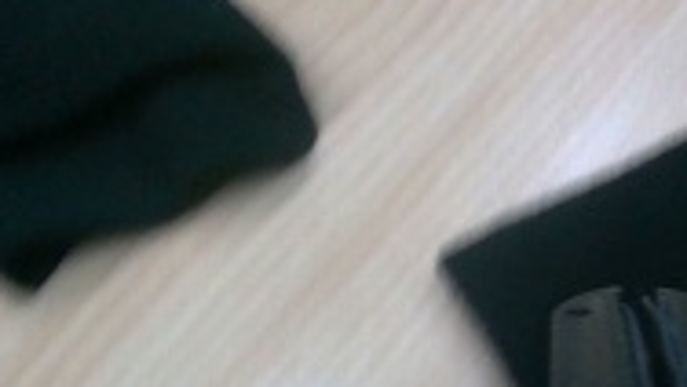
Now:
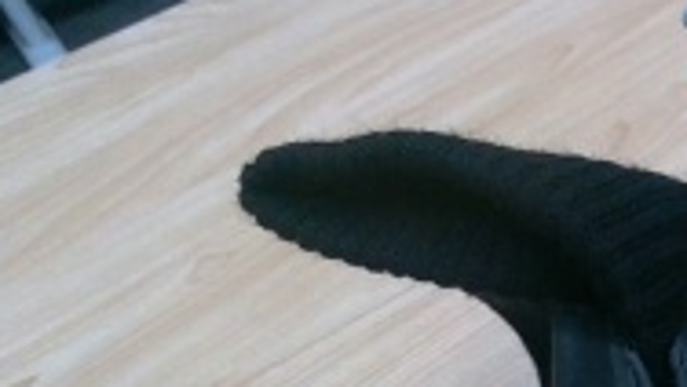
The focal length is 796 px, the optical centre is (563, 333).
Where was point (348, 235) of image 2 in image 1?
moved
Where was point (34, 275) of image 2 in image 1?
out of view
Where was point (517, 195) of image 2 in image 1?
moved
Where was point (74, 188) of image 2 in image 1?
out of view
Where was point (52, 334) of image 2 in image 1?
out of view
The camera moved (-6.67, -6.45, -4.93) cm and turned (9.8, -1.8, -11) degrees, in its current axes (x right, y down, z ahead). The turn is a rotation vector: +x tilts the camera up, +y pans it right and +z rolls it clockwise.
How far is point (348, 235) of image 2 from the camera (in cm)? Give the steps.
Match in image 1: it moved, so can't triangulate
Depth ~ 13.7 cm
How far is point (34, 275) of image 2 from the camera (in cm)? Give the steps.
Match in image 1: out of view, so can't triangulate
Depth ~ 31.9 cm
